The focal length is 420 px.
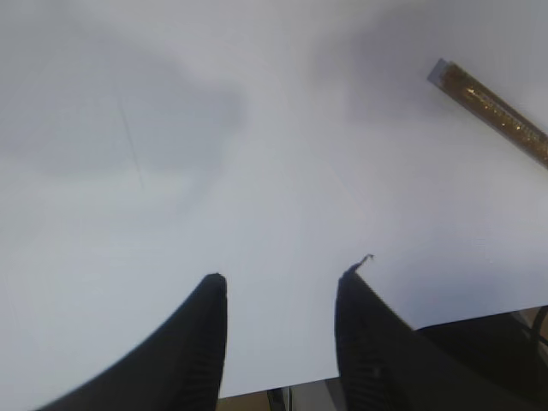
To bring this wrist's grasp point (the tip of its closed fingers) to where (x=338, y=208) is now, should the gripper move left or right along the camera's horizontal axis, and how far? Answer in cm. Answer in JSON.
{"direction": "right", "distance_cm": 3.7}

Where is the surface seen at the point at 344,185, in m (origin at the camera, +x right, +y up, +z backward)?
(0.042, 0.004, -0.255)

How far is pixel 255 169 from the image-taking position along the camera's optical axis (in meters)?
0.248

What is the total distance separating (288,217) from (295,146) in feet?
0.142

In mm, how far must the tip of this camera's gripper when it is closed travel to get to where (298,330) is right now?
162

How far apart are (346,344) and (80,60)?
0.203m

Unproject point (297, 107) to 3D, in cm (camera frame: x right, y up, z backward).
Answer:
(1.3, 4.8, -24.3)

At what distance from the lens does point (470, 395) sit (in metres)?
0.064

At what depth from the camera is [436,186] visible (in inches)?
10.24

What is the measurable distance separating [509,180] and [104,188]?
24.4 cm

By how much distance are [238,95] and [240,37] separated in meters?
0.031

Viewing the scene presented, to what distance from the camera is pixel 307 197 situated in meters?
0.254

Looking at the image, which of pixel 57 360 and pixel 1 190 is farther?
pixel 57 360

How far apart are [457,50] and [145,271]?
224mm

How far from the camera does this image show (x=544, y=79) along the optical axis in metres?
0.253

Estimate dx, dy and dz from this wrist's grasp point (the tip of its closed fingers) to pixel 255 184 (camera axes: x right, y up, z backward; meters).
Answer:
(-0.013, 0.036, -0.129)

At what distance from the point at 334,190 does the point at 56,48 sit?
171 mm

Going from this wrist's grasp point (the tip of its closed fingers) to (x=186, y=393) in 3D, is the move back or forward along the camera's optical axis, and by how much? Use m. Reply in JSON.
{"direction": "back", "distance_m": 0.047}

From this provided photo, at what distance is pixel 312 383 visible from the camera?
0.942ft

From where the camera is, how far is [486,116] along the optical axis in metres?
0.245

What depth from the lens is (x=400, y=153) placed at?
0.833ft

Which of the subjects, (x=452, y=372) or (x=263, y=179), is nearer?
(x=452, y=372)

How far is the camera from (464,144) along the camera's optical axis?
0.841ft

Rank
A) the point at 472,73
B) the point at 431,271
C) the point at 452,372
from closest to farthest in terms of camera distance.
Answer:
1. the point at 452,372
2. the point at 472,73
3. the point at 431,271

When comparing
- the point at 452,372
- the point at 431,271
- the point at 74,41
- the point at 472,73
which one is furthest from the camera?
the point at 431,271

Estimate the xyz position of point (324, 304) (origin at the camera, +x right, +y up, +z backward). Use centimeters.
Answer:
(3.2, -7.2, -26.9)

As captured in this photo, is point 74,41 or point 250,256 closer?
point 74,41
